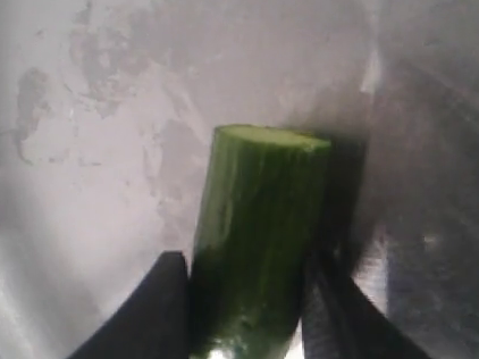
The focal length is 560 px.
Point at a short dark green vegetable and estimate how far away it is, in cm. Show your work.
Position in the image: (258, 253)
Edges: (193, 250), (303, 269)
Size in pixels = √((303 − 193)² + (269 − 250)²) = 112 px
Real size ≈ 2.2 cm
Depth = focal length × real size ÷ size in pixels = 560 × 2.2 ÷ 112 = 11.0 cm
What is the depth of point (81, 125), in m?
0.154
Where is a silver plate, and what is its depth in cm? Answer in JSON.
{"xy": [83, 66], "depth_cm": 15.2}
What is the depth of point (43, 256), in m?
0.158
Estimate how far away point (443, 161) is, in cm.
11.5
